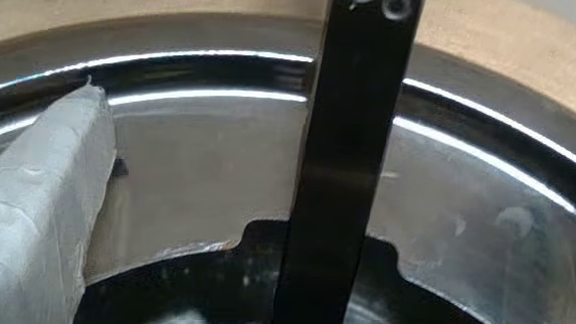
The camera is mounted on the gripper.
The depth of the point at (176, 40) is 156 mm.
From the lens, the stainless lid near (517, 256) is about 136 mm away.
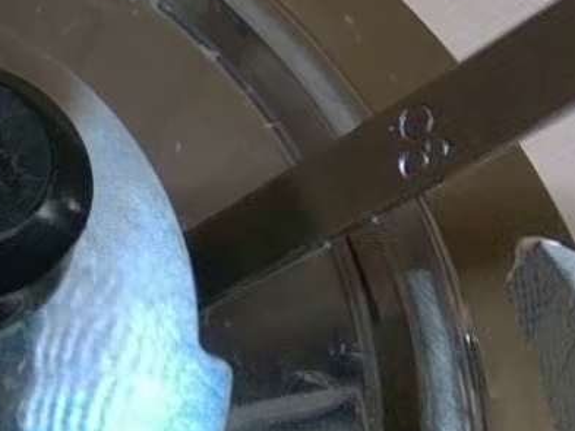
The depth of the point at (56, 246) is 149 mm.
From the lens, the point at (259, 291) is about 179 mm away.
